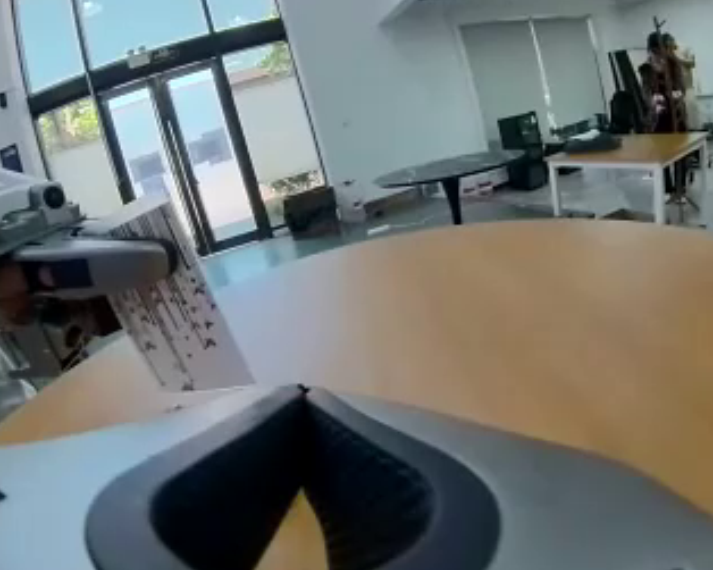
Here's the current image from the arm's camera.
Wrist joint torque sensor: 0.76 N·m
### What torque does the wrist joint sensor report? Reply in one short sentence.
The wrist joint sensor reports a torque of 0.76 N·m.

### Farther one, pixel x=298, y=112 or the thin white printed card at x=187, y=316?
pixel x=298, y=112

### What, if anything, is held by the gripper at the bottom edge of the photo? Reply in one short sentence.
The gripper at the bottom edge isn't holding anything.

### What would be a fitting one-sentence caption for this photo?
A white card with dark printed markings is held above a round wooden table in a bright room with glass doors.

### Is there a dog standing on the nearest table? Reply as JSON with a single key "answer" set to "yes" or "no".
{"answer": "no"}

